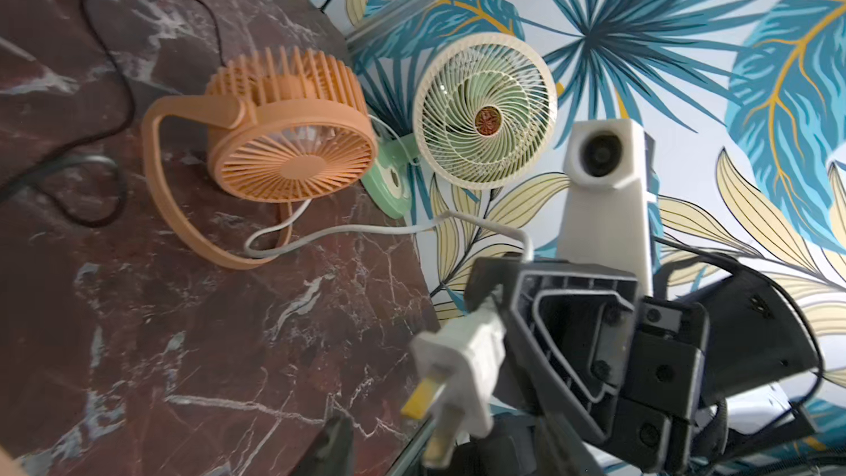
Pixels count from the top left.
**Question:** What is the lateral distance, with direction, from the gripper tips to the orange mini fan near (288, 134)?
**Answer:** Estimate: 0.111 m left.

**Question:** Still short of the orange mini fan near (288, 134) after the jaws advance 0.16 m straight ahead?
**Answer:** Yes.

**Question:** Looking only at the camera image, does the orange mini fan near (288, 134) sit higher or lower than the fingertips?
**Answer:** The orange mini fan near (288, 134) is higher in the camera image.

